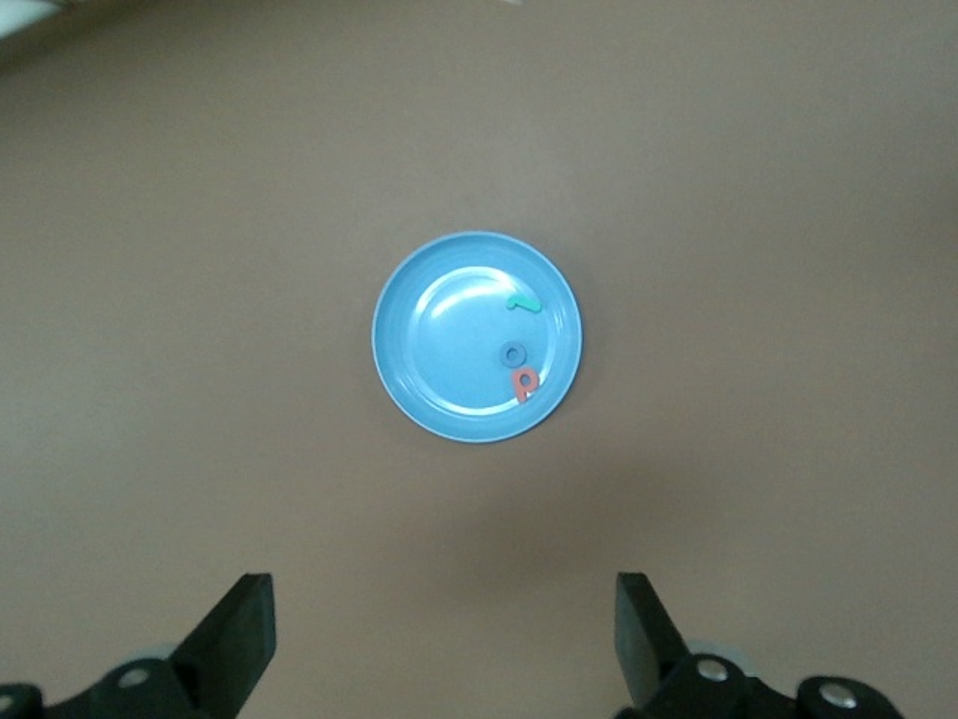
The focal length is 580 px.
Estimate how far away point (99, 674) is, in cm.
61.7
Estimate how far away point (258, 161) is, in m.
0.571
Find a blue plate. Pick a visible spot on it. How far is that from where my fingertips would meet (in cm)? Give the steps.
Where the fingertips would meet: pixel (447, 585), depth ≈ 16.4 cm
Blue plate: pixel (476, 325), depth ≈ 56.3 cm
Ahead = object depth - fingertip depth = 56.3 - 16.4 = 39.9 cm
Right of the fingertips ≈ 0.4 cm
Down from the fingertips ≈ -10.1 cm
Total distance = √(ahead² + right² + down²) = √(39.9² + 0.4² + (-10.1)²) = 41.2 cm
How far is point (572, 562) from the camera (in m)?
0.577
